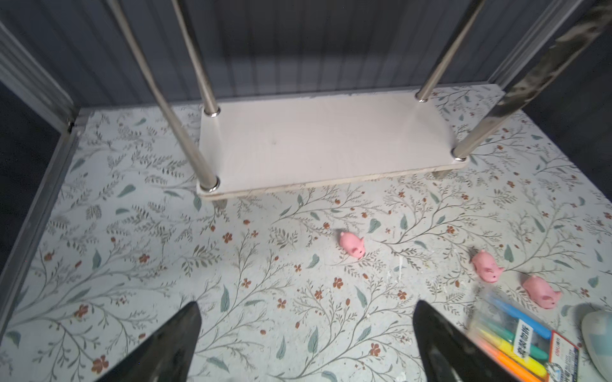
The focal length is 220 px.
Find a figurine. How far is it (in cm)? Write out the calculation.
Position in the image: (351, 243)
Edge pixels: (339, 238), (364, 250)
Apparent size = sqrt((364 - 339)^2 + (250 - 238)^2) = 28 px
Physical size ≈ 4.3 cm
Distance = focal length * physical size / apparent size = 220 * 4.3 / 28 = 33.8 cm
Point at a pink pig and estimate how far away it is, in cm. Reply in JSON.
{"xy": [542, 295], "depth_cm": 34.3}
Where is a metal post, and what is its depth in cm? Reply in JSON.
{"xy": [209, 180], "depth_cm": 31.9}
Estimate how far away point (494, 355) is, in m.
0.31
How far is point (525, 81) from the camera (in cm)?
29.9
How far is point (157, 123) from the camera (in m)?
0.48
